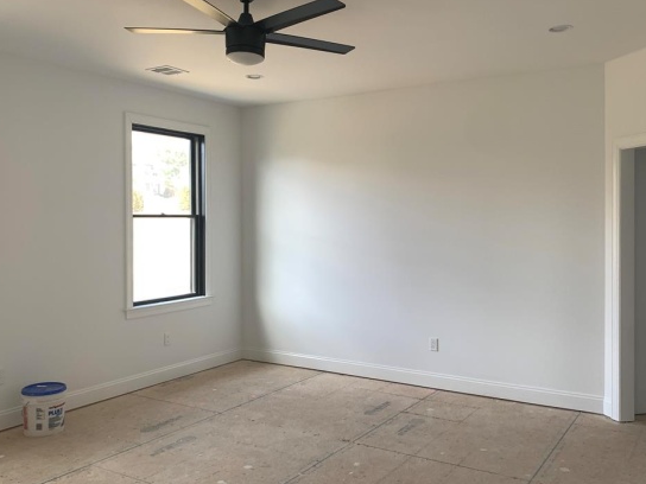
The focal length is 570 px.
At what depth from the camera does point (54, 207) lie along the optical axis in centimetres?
440

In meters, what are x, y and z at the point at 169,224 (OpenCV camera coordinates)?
(-1.47, -0.17, 5.50)

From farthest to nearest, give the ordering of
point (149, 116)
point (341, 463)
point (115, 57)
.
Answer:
point (149, 116) → point (115, 57) → point (341, 463)

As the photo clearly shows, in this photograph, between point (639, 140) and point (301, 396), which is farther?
point (301, 396)

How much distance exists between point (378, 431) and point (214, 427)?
1175mm

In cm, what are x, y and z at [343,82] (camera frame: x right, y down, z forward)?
(18, -138, 497)

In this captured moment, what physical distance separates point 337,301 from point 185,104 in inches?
94.7

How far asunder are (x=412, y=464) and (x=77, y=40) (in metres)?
3.47

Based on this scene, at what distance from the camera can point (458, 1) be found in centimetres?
313

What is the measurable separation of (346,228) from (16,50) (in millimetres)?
3081

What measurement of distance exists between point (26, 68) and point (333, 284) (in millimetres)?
3181

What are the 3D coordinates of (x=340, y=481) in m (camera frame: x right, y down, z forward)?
(0.10, 1.37, 3.28)

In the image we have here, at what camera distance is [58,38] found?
3.75 metres

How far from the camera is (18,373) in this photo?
4.18 metres

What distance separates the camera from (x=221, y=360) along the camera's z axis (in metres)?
5.99

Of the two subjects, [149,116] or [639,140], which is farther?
[149,116]

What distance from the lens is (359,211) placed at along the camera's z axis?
5.48 metres

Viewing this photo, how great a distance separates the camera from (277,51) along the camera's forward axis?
4086 mm

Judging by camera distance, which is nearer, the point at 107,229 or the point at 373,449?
the point at 373,449

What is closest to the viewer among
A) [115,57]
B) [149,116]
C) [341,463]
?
[341,463]

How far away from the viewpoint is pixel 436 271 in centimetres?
507

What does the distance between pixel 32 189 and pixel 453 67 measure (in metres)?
3.31

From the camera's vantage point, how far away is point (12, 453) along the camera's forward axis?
12.0 feet
